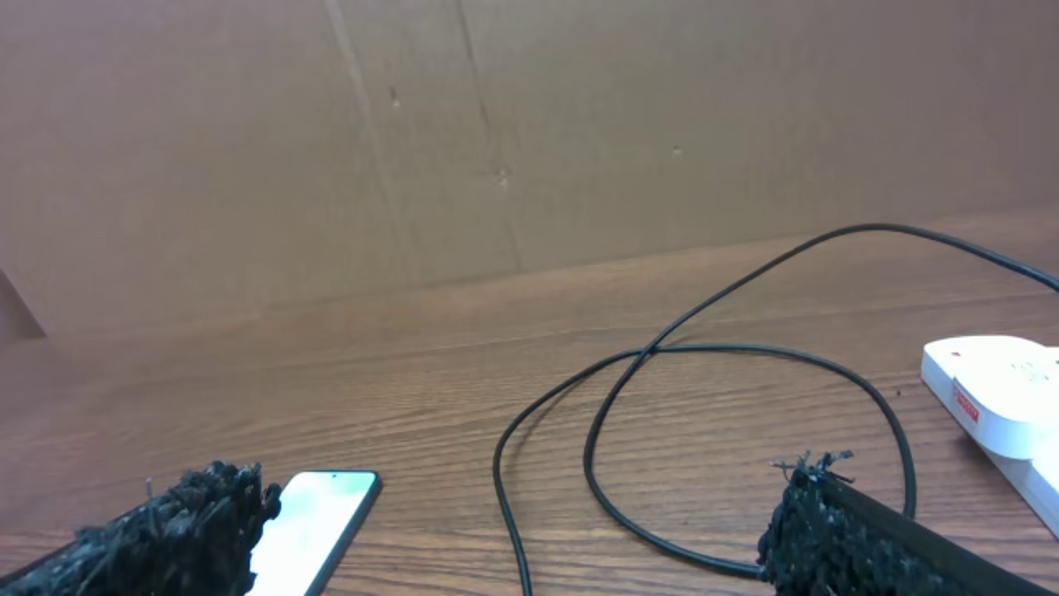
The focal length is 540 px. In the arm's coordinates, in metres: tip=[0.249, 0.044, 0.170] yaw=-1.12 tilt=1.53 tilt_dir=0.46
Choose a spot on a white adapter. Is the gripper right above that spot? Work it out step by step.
White adapter: at (990, 373)
Going straight down, the gripper lands: below the picture
Offset right in the picture: about 0.210 m
Offset up in the picture: about 0.156 m
Picture right, in the arm's axes = (cos(yaw), sin(yaw)) = (cos(-1.12), sin(-1.12)) = (0.436, -0.900)
Picture up, in the arm's axes = (-sin(yaw), cos(yaw)) = (0.900, 0.436)
Move = offset right * picture right + offset up * picture up = 0.210 * (0.436, -0.900) + 0.156 * (0.900, 0.436) = (0.232, -0.121) m
Target = tip + move = (0.249, 0.044) + (0.232, -0.121) = (0.481, -0.077) m
Length of the move = sqrt(0.232^2 + (-0.121)^2) = 0.262 m
Lined up (within 0.02 m)? 0.262 >= 0.02, so no
